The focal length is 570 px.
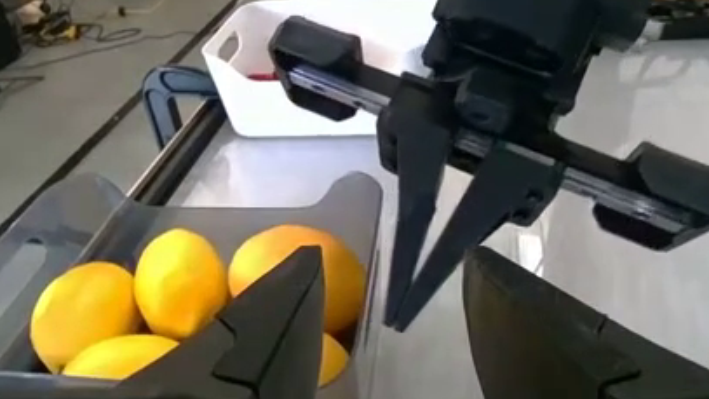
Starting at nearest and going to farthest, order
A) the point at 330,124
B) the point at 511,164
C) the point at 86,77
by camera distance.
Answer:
the point at 511,164
the point at 330,124
the point at 86,77

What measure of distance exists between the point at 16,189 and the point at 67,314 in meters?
2.157

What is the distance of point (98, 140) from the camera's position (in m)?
2.342

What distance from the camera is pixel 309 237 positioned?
0.301m

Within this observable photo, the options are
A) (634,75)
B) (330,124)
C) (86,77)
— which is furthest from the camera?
(86,77)

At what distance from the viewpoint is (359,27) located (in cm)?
54.2

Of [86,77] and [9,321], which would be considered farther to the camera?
[86,77]

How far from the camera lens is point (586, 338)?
6.9 centimetres

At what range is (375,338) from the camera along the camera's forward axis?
1.011 feet

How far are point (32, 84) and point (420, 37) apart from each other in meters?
2.998

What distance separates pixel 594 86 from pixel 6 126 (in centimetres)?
274.8

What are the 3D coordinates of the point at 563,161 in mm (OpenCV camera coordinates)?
(77, -14, 209)

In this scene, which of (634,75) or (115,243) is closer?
(115,243)

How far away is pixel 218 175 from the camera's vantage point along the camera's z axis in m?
0.463

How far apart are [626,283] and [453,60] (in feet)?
0.631

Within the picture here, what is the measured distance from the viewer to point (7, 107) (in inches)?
107.37

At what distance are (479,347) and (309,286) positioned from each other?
3.2 cm

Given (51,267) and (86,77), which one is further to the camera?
(86,77)

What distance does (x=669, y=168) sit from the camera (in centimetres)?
19.6

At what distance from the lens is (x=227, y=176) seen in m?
0.459

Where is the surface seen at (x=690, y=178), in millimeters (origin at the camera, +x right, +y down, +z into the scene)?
(116, -7, 194)

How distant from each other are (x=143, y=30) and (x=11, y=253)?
3.385 metres

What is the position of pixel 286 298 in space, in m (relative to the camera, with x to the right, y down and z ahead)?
(-0.010, 0.014, 0.081)
